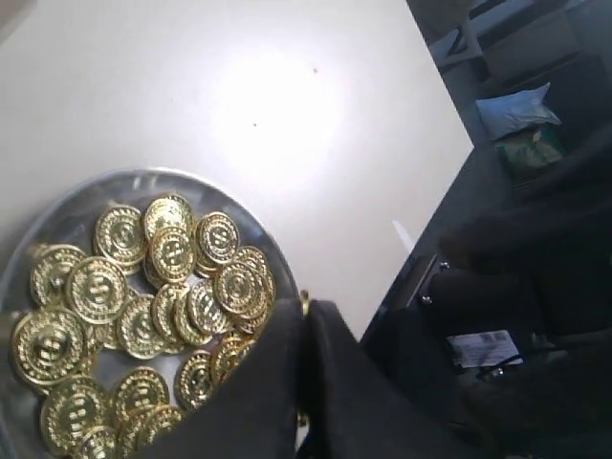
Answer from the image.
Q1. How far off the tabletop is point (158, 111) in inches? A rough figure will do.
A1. 0

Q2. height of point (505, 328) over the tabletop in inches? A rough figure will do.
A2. 4

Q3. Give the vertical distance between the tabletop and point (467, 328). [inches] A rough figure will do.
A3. 2

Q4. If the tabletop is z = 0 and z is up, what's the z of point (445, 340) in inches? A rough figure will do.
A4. 1

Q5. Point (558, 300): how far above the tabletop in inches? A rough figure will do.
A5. 6

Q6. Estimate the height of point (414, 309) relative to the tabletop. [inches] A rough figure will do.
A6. 1

